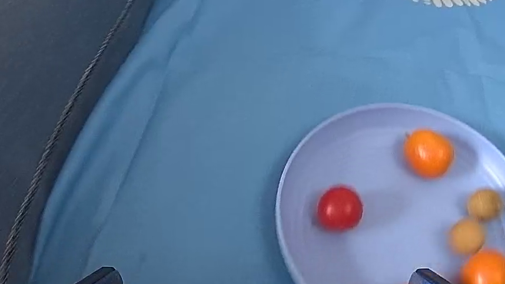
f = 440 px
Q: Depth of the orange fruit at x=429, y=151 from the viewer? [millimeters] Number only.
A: 308
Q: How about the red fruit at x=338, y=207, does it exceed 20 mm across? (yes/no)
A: Yes
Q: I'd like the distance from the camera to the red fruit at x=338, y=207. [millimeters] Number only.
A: 286
